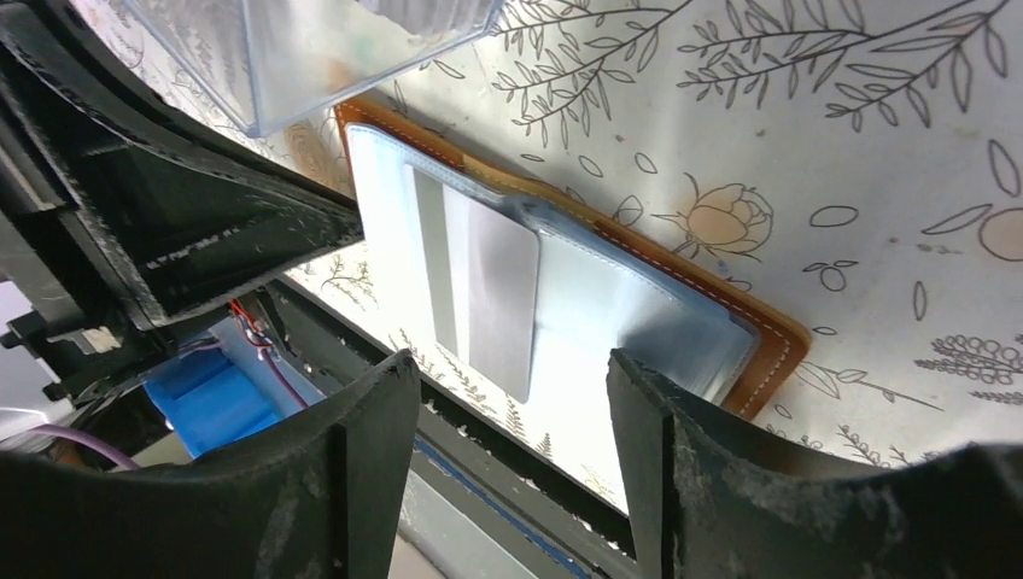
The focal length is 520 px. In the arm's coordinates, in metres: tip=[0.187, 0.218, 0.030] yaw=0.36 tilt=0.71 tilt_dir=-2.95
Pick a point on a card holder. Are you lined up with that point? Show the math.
Card holder: at (783, 344)
Spot straight below the gripper: (553, 323)
Offset right in the image ≈ 0.059 m
Offset up in the image ≈ 0.025 m, after correcting for the viewing angle (in raw pixels, the point is below the landing spot)
Image right, in the arm's axes = (cos(yaw), sin(yaw)) = (cos(0.36), sin(0.36)) = (0.936, 0.352)
Image up, in the arm's axes = (-sin(yaw), cos(yaw)) = (-0.352, 0.936)
Move = offset right × image right + offset up × image up = 0.059 × (0.936, 0.352) + 0.025 × (-0.352, 0.936) = (0.046, 0.044) m
Goal = tip + move = (0.187, 0.218) + (0.046, 0.044) = (0.233, 0.262) m
Distance to move = √(0.046² + 0.044²) = 0.064 m
Lined up (within 0.02 m)? 0.064 ≥ 0.02, so no
